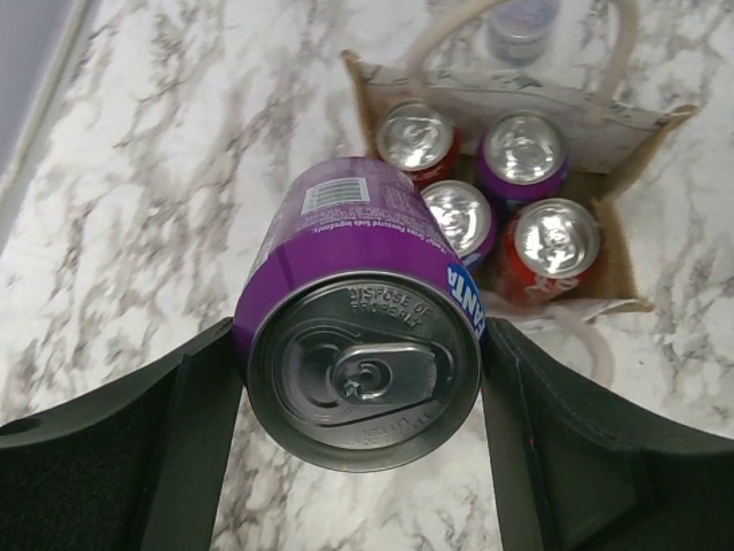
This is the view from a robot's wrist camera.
Query: Estimate the camera's range to the point at 240,317. Use inches.
Result: Approximately 5.0 inches.
Query: Determine whether the point at 36,538 is positioned farther from the camera than the purple beverage can near 356,287. Return a boolean.
Result: False
Query: camera to the point at 607,258 distance pls
Use inches.
Result: Approximately 13.1 inches.
Query: From where the camera stands, is the point at 295,150 or the point at 204,370 closer?
Result: The point at 204,370.
Query: Please determine how far apart the purple beverage can near 356,287 and the point at 36,538 are. Use inches.
Result: Approximately 2.7 inches.
Query: From where this photo was taken, how far away is the point at 200,125, in inches?
Result: Approximately 20.7 inches.
Query: Give the 3D distance separating the point at 607,258 and the point at 204,370. Use inches.
Result: Approximately 11.4 inches.
